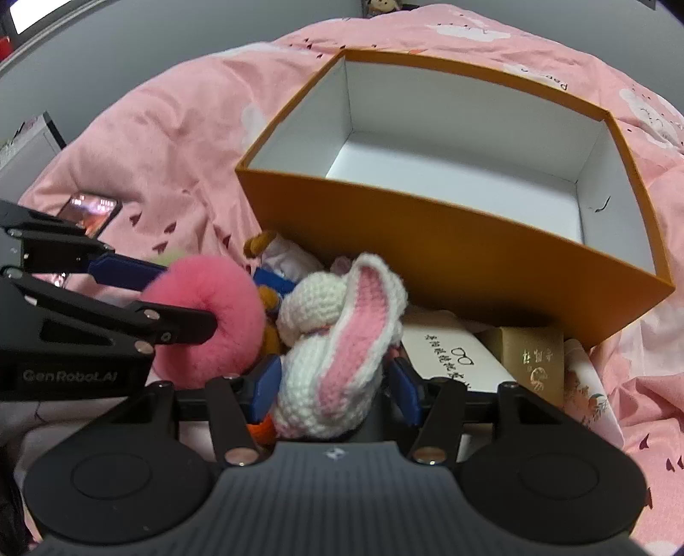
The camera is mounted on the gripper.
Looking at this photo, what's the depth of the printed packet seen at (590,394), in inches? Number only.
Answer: 6.1
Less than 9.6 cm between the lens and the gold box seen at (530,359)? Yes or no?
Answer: No.
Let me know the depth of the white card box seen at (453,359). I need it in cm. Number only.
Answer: 16.9
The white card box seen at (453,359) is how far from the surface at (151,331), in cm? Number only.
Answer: 15.3
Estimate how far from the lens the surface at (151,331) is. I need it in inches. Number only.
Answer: 4.5
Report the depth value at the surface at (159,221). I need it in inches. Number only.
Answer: 9.4
